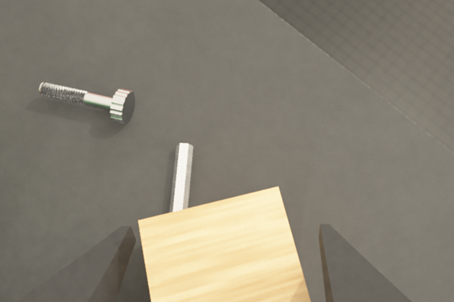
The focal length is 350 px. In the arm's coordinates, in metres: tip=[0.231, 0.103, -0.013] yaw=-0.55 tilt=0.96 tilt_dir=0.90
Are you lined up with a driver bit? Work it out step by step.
Driver bit: at (181, 177)
Going straight down, the gripper lands at: (224, 238)
Gap right in the image ≈ -0.018 m
Gap up in the image ≈ 0.023 m
Image right, in the arm's axes = (cos(yaw), sin(yaw)) = (cos(-0.55), sin(-0.55)) = (0.853, -0.523)
Image up, in the arm's axes = (-sin(yaw), cos(yaw)) = (0.523, 0.853)
Move = gap right * image right + gap up * image up = -0.018 * (0.853, -0.523) + 0.023 * (0.523, 0.853) = (-0.003, 0.029) m
New position = tip + move = (0.231, 0.103) + (-0.003, 0.029) = (0.228, 0.132) m
Length of the move = sqrt((-0.003)^2 + 0.029^2) = 0.029 m
Lined up (within 0.02 m)? 0.029 >= 0.02, so no
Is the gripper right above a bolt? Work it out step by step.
Bolt: at (115, 104)
Going straight down, the gripper lands at: (224, 238)
Gap right in the image ≈ -0.045 m
Gap up in the image ≈ 0.051 m
Image right, in the arm's axes = (cos(yaw), sin(yaw)) = (cos(-0.55), sin(-0.55)) = (0.853, -0.523)
Image up, in the arm's axes = (-sin(yaw), cos(yaw)) = (0.523, 0.853)
Move = gap right * image right + gap up * image up = -0.045 * (0.853, -0.523) + 0.051 * (0.523, 0.853) = (-0.012, 0.067) m
New position = tip + move = (0.231, 0.103) + (-0.012, 0.067) = (0.219, 0.170) m
Length of the move = sqrt((-0.012)^2 + 0.067^2) = 0.068 m
Lined up (within 0.02 m)? 0.068 >= 0.02, so no
